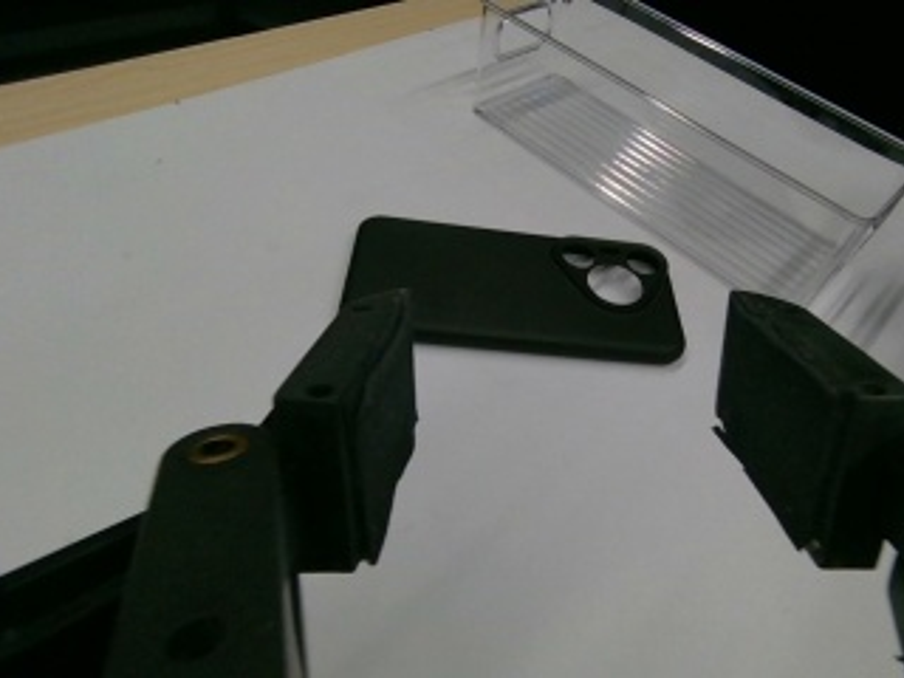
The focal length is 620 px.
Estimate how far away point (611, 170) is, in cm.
39.7
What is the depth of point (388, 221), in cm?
31.5
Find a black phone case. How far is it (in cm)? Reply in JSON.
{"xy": [495, 283], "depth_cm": 30.0}
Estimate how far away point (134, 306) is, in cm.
26.7
